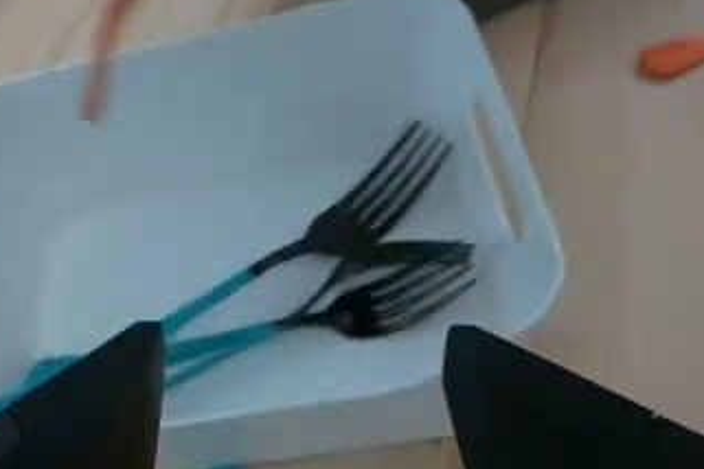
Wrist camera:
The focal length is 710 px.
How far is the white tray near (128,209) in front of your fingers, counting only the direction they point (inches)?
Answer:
8.2 in
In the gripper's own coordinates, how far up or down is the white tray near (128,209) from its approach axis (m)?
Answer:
down: 0.040 m
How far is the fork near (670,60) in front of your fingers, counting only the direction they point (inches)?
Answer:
8.4 in
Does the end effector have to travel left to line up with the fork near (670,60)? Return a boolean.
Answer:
false
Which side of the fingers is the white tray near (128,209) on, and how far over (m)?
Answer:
left: 0.067 m
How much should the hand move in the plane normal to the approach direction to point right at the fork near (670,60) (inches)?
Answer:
right: 6.6 in, then up: 1.0 in
